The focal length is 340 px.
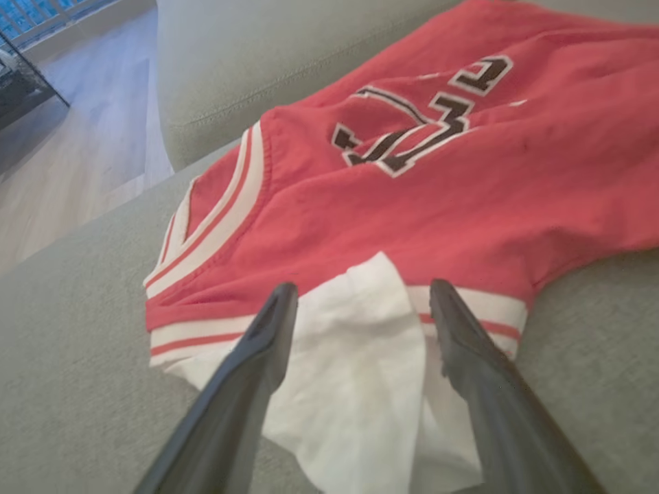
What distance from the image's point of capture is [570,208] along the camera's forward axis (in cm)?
11.8

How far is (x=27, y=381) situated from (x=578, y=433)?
27.6cm

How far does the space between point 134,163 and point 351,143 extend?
124.4 cm

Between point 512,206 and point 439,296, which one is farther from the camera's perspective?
point 512,206

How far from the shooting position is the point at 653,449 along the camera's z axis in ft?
0.287

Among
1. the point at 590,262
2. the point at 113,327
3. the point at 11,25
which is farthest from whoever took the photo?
the point at 11,25

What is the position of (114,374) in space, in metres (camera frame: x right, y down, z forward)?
(-0.110, 0.065, 0.177)

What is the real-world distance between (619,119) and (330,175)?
11.8cm

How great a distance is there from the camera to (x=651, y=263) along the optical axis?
0.116 meters

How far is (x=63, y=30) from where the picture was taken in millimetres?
2862

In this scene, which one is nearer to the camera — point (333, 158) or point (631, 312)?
point (631, 312)

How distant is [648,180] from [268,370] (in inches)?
5.69

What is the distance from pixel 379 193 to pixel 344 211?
0.019 meters

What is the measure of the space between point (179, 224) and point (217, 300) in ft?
0.223

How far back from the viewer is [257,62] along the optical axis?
1.481 feet

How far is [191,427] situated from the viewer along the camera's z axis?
0.207ft

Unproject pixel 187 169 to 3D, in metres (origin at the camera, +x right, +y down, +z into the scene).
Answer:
(-0.125, -0.069, 0.311)

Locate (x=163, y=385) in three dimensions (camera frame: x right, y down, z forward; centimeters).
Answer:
(-7.8, 6.5, 16.1)

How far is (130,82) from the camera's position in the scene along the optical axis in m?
1.767

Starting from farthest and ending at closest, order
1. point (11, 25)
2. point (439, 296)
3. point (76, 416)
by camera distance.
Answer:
point (11, 25) > point (76, 416) > point (439, 296)

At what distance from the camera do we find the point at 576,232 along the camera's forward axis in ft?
0.360

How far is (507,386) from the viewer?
6.3 centimetres

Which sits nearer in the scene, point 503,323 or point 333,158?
point 503,323
